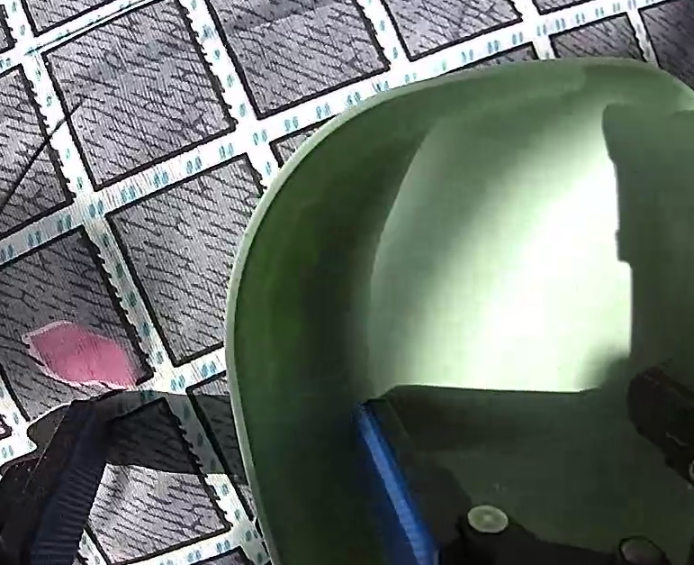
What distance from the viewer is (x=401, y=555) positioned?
0.079 metres

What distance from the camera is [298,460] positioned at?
10.7 centimetres

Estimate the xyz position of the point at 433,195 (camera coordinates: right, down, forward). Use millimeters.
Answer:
(20, -19, 122)

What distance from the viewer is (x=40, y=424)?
108 millimetres

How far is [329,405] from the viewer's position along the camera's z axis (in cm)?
11.5

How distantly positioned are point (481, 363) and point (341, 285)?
41 mm

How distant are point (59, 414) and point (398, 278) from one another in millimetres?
82

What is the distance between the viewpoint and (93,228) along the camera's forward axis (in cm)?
10.9

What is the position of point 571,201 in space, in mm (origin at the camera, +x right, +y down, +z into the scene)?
(55, -19, 126)

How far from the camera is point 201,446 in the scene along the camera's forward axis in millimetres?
118

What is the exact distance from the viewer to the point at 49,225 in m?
0.106

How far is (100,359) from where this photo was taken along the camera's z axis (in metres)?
0.111

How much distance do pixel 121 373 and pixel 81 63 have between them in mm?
70

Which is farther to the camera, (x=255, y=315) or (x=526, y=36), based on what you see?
(x=526, y=36)

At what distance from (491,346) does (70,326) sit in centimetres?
9.6

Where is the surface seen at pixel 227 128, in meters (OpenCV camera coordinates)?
(-0.025, -0.033, 0.113)

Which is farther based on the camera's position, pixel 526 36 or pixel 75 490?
pixel 526 36

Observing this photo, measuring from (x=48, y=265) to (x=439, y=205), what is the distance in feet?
0.287

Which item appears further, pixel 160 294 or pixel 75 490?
pixel 160 294

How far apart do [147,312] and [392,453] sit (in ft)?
0.192

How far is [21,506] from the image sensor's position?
0.069m
